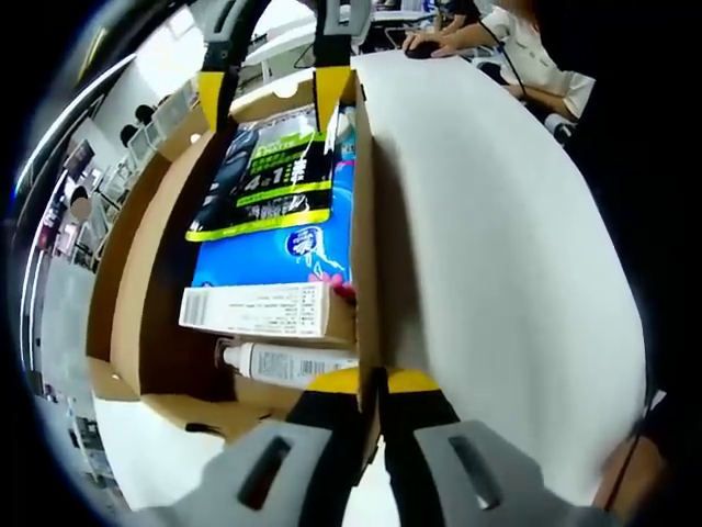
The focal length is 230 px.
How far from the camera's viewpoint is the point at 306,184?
5.69 inches

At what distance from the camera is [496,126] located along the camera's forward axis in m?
0.218

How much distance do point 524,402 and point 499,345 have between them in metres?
0.052

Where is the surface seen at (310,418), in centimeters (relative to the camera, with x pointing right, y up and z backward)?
(-1.8, -5.0, -6.4)

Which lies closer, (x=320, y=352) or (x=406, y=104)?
(x=320, y=352)

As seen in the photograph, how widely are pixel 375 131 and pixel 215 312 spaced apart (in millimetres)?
252

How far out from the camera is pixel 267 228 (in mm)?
138

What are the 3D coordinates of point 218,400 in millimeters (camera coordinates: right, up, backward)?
(-121, -109, -140)

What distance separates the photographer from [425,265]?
174mm

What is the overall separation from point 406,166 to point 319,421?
221 mm

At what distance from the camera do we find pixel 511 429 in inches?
4.45

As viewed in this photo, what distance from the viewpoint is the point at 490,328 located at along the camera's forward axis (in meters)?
0.146

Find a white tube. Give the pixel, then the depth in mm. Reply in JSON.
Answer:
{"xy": [287, 363], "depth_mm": 136}

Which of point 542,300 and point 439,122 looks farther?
point 439,122

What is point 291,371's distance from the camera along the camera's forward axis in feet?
0.441

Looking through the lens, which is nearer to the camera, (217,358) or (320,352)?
(320,352)

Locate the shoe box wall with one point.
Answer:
(365, 231)

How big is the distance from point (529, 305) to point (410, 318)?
0.095 meters

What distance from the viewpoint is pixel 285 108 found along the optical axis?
0.197 metres
